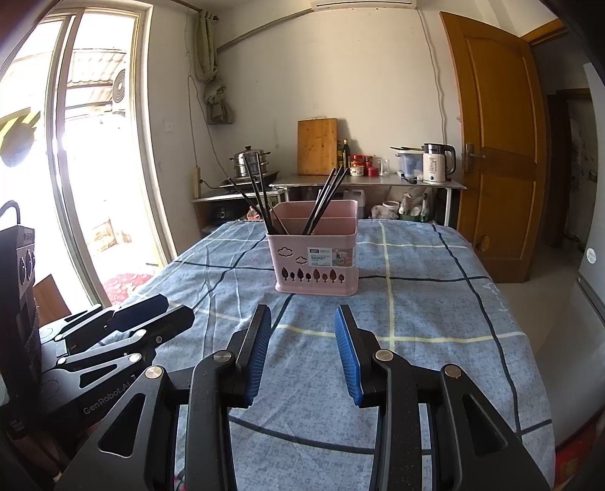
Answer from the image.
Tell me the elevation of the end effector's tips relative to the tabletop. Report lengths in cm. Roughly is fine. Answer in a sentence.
To bring its tips level with the tabletop, the hand must descend 15 cm.
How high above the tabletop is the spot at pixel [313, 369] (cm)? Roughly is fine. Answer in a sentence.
Measured up from the tabletop, the spot at pixel [313, 369] is at 0 cm.
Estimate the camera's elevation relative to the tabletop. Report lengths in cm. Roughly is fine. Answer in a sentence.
The lens's height over the tabletop is 24 cm.
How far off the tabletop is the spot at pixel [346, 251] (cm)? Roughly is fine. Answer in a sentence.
Relative to the tabletop, the height of the spot at pixel [346, 251] is 8 cm.
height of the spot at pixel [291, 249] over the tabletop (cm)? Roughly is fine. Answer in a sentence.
The spot at pixel [291, 249] is 8 cm above the tabletop.
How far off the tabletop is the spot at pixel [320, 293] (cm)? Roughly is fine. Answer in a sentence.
Relative to the tabletop, the height of the spot at pixel [320, 293] is 0 cm.
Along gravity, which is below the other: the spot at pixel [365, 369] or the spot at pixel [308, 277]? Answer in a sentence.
The one that's lower is the spot at pixel [308, 277].
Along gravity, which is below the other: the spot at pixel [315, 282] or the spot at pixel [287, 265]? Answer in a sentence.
Of the spot at pixel [315, 282] and the spot at pixel [287, 265], the spot at pixel [315, 282] is lower.
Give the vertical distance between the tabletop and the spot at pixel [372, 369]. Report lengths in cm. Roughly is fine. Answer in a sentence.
The spot at pixel [372, 369] is 17 cm above the tabletop.
